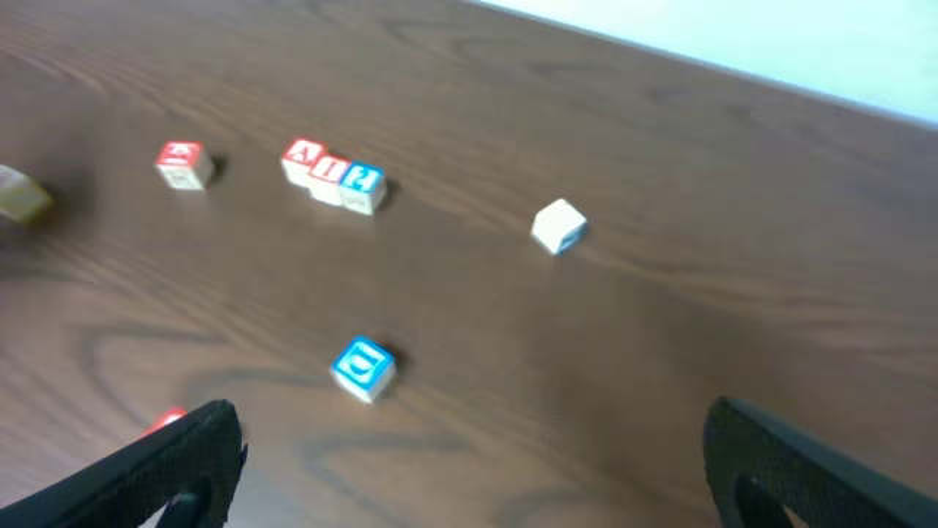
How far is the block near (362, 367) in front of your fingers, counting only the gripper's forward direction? The axial distance from the jaws to the block near (362, 367) is 18.8cm.
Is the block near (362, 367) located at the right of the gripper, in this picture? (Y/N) N
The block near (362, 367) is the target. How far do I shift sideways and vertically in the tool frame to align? To center the block near (362, 367) on the tool axis, the gripper moves 6.9cm left and 12.5cm down.
